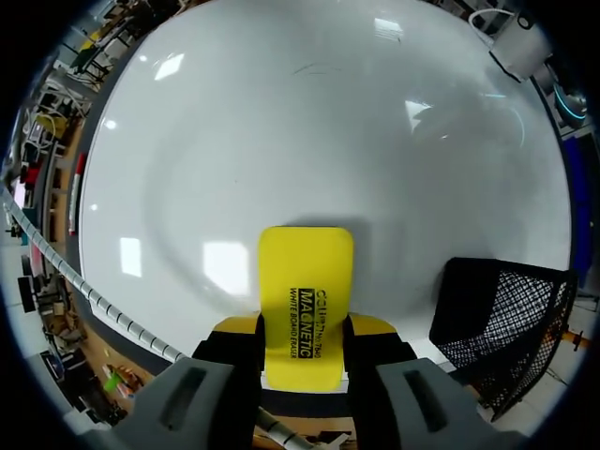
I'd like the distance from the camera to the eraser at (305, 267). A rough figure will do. Approximately 92 mm
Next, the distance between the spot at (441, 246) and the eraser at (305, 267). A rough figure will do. Approximately 103 mm
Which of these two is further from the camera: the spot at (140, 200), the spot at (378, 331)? The spot at (140, 200)
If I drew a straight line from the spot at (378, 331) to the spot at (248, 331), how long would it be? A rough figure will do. Approximately 59 mm
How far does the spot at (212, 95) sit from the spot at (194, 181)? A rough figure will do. Approximately 83 mm
